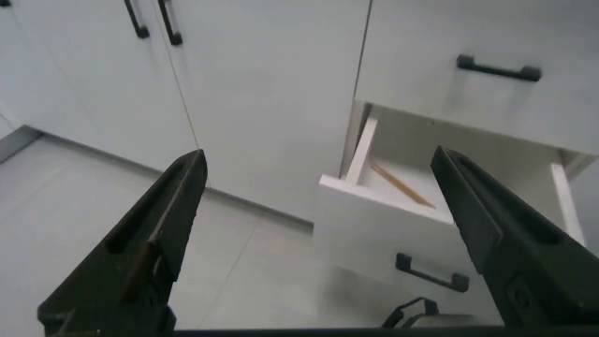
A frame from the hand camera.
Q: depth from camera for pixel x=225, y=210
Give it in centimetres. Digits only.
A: 94.6
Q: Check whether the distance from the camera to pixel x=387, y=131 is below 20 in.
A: No.
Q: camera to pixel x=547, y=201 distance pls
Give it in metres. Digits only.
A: 0.463
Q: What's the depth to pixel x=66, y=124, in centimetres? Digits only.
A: 93.6
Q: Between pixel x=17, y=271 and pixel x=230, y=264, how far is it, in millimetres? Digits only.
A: 573
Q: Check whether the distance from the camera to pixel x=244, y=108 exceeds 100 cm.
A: No.
